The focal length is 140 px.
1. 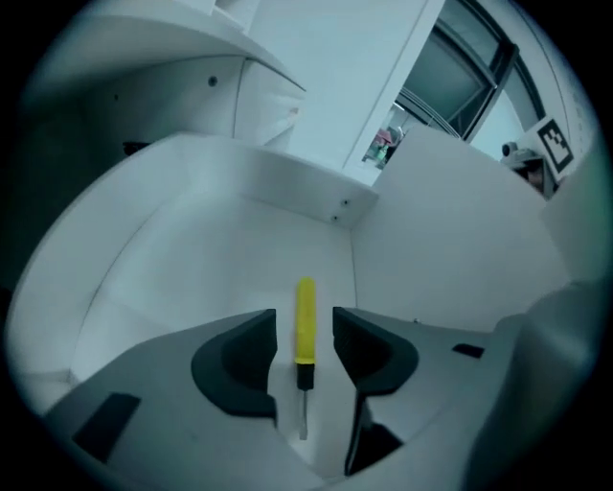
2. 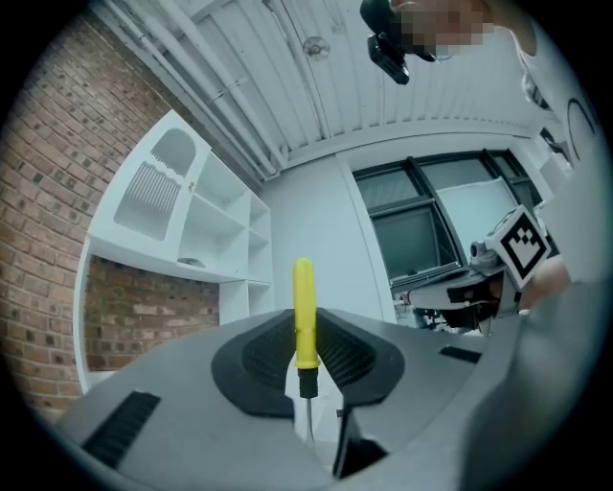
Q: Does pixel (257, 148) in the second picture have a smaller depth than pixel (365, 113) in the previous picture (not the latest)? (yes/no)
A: No.
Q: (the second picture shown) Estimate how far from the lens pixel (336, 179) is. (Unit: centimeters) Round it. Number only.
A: 151
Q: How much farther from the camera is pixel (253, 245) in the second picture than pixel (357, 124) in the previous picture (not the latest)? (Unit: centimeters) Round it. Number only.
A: 36
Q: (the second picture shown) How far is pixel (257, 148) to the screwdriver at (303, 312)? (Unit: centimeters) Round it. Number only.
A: 156
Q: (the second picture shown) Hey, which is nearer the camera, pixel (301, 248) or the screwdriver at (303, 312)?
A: screwdriver at (303, 312)
